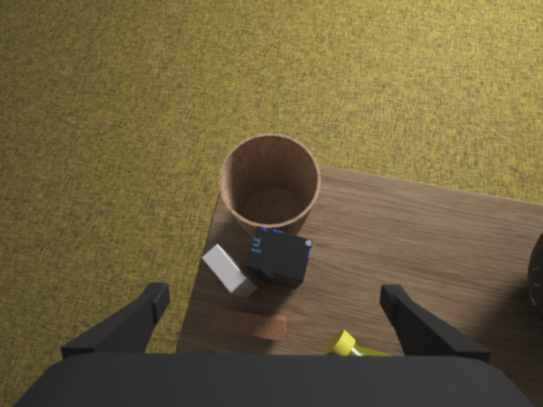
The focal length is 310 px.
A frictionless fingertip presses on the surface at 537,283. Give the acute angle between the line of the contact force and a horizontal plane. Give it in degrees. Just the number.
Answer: 14
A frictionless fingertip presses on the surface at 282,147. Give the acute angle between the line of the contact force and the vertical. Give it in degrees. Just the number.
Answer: 88
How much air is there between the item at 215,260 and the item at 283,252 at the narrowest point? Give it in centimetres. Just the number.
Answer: 0.5
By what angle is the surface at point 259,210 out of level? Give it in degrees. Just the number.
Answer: 0
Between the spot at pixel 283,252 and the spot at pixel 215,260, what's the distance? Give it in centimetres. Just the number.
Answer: 5.2
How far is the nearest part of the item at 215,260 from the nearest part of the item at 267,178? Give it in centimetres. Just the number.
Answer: 2.7
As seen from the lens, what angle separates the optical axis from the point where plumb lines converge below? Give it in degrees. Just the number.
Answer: 18
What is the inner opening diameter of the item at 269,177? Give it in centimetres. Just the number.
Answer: 8.1
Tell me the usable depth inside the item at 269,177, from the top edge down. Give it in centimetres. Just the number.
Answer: 11.2
